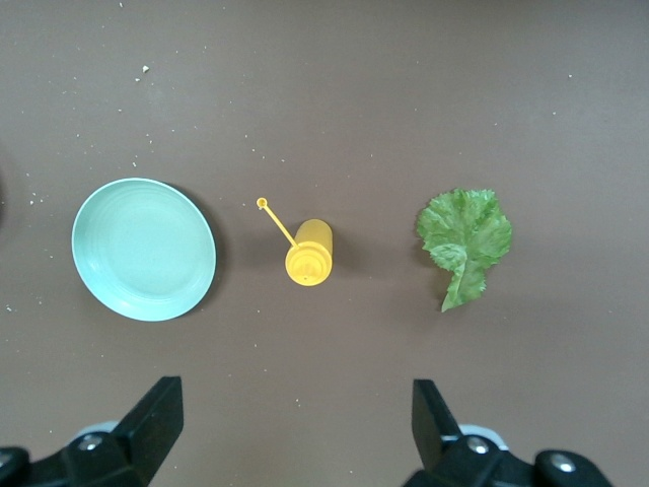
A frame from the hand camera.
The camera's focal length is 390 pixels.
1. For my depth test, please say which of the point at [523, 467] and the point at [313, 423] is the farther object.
The point at [313, 423]
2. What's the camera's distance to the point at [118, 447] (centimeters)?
10.9 cm
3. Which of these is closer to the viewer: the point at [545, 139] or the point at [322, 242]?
The point at [322, 242]
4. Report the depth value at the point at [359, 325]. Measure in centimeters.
56.3 cm
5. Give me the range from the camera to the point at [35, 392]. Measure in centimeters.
61.1 cm
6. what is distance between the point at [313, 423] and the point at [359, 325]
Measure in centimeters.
17.8 cm
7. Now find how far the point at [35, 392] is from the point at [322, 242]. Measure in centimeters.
54.2 cm
